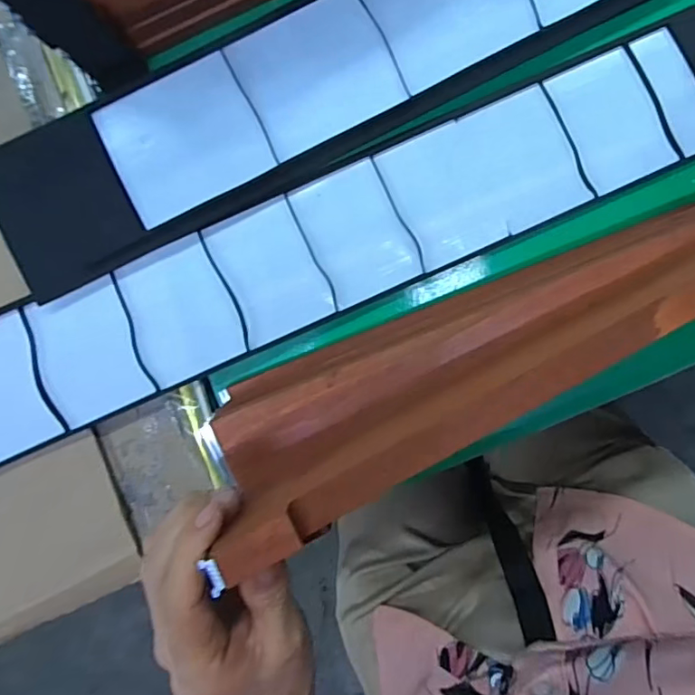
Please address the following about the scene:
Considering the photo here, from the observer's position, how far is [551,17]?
31.1 centimetres

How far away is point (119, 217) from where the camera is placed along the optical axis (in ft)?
1.100

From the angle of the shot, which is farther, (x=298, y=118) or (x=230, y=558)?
(x=298, y=118)

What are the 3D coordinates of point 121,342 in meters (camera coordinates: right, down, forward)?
(-0.150, -0.007, 0.355)

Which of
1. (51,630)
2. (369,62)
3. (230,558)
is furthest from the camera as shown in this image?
(51,630)

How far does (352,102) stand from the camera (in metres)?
0.329

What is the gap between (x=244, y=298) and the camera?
353 mm

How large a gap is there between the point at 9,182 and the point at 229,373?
0.192 m

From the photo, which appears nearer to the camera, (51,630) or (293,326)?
(293,326)

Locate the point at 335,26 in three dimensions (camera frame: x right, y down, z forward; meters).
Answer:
(-0.008, -0.218, 0.321)

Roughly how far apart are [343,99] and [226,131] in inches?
3.23

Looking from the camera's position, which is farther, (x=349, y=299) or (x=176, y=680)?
(x=349, y=299)

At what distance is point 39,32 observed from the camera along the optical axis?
0.899 ft

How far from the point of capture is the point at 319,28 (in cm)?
32.2

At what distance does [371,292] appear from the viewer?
0.351 m

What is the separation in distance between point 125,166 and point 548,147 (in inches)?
11.33

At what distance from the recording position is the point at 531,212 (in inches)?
13.48

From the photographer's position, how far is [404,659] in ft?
1.560

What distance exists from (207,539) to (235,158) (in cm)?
23.1

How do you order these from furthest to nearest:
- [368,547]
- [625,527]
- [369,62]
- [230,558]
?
1. [368,547]
2. [625,527]
3. [369,62]
4. [230,558]

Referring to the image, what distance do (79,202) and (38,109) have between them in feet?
0.297

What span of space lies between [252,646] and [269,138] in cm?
27.5

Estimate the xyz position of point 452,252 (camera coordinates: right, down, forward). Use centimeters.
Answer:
(7.1, -6.7, 34.8)
